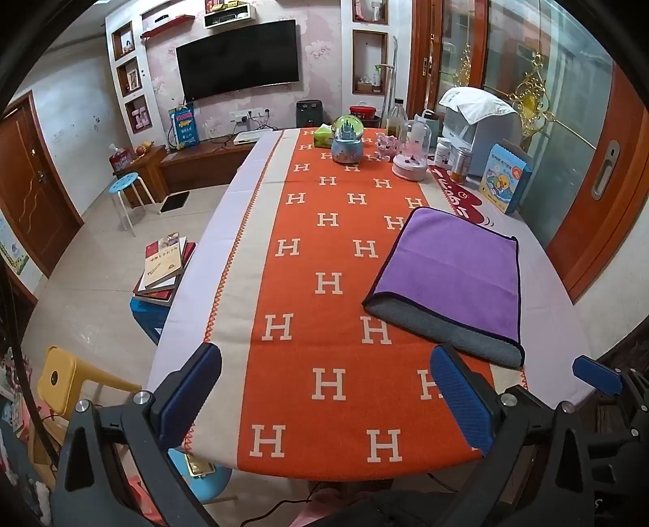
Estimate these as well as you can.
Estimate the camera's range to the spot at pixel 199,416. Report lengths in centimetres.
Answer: It's 28.3 centimetres away.
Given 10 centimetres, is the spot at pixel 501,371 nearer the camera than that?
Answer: no
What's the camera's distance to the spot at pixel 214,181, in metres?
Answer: Roughly 2.069 metres.
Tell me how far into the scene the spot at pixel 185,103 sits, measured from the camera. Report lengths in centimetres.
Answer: Approximately 173.7 centimetres.
